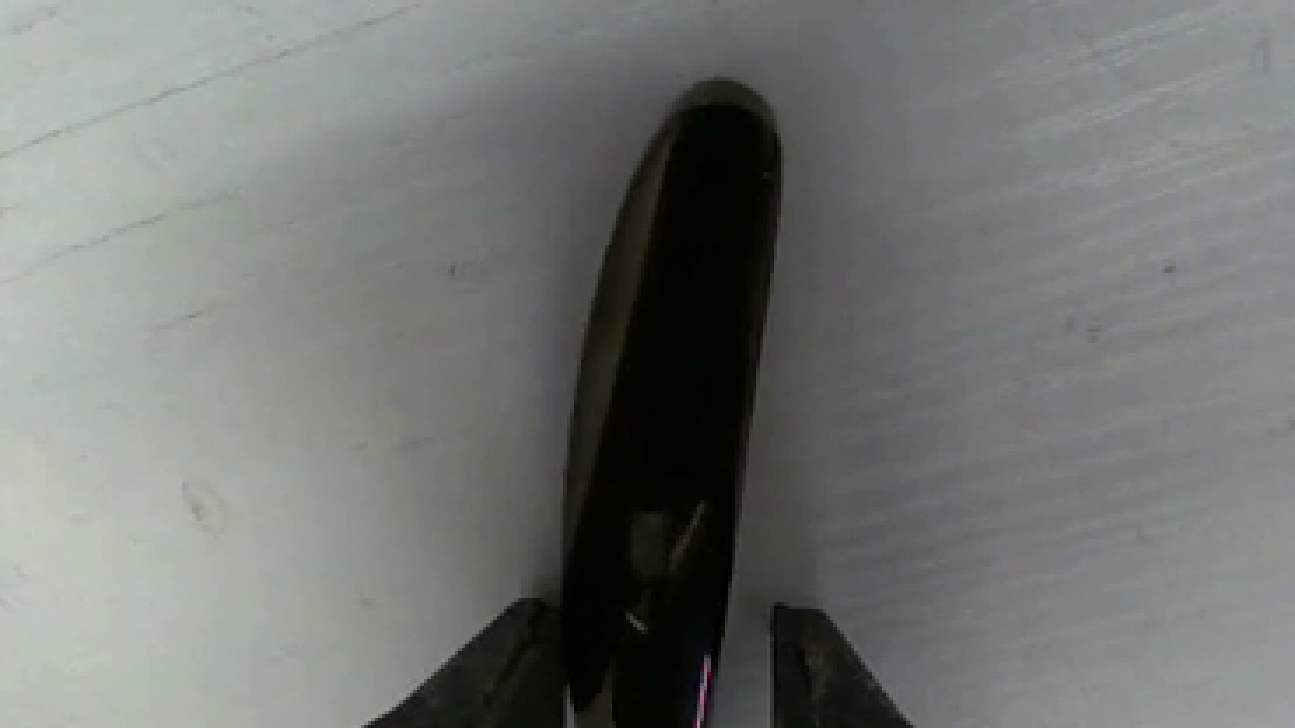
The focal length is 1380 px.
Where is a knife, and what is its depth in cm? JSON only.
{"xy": [666, 365], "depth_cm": 12.6}
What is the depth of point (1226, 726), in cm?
15.7
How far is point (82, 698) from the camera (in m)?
0.159
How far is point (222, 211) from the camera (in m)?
0.124
